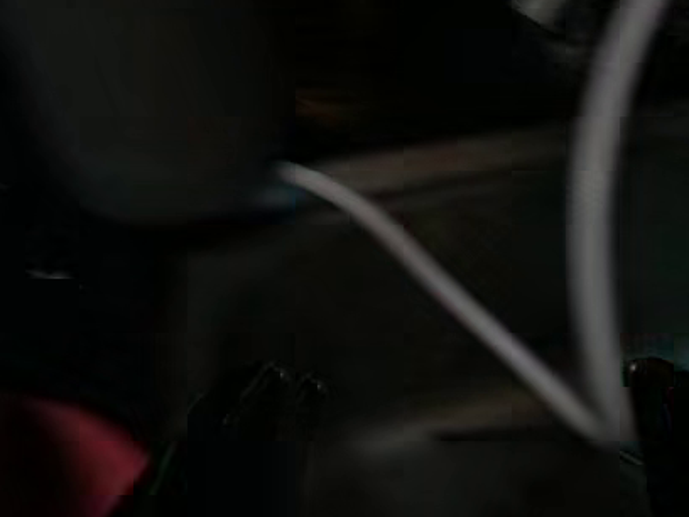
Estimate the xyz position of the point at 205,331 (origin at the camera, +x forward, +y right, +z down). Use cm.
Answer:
(30.5, -6.0, 3.2)

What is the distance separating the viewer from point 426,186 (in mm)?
368

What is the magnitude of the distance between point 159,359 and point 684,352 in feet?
1.27

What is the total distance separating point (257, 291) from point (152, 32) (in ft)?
0.41

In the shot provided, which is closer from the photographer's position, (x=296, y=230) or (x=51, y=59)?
(x=51, y=59)

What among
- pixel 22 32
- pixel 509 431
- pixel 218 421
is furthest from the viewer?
pixel 509 431

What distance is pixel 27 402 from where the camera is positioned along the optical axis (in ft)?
0.70

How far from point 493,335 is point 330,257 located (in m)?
0.10

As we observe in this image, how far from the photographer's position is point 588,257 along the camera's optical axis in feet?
0.89

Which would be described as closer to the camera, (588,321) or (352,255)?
(588,321)

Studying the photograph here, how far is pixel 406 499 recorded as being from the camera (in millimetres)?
418

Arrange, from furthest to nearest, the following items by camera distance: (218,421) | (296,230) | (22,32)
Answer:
(296,230), (22,32), (218,421)

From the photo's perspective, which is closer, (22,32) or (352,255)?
(22,32)

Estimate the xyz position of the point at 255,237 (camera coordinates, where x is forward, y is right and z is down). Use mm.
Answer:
(343, -43, -10)

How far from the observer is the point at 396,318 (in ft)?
1.28

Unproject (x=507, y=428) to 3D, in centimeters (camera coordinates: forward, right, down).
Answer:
(44.7, 10.9, 11.4)

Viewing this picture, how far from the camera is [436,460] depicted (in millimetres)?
436

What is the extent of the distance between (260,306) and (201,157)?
77 millimetres

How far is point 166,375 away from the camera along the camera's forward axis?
0.851 ft

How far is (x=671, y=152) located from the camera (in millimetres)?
394

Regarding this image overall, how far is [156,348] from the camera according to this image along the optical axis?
0.26m

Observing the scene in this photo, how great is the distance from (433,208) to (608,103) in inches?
4.68

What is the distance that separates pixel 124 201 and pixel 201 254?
44 mm
